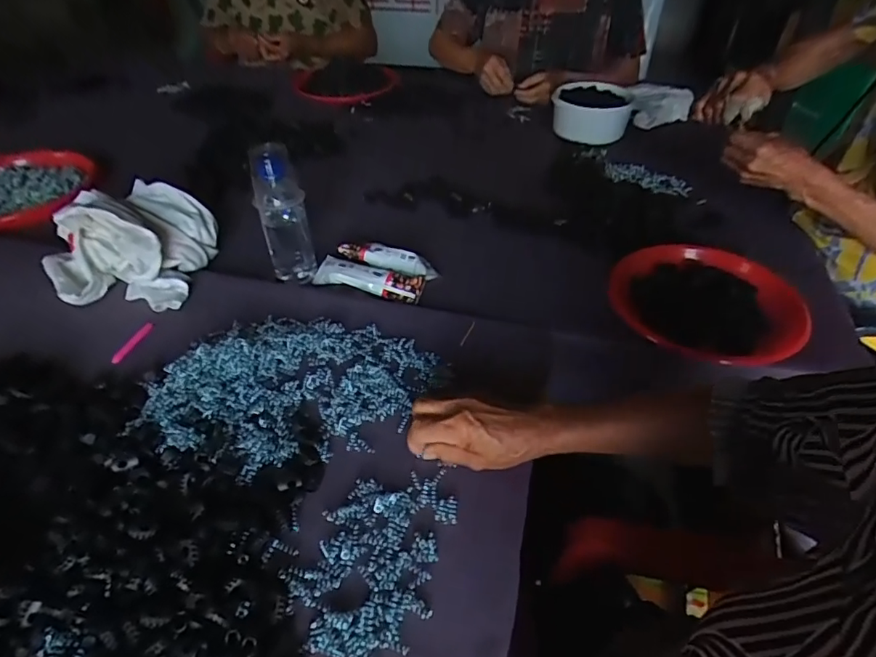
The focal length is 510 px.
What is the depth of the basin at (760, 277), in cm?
65.9
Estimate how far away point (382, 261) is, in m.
0.704
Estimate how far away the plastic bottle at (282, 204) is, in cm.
66.4
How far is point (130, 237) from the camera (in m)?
0.630
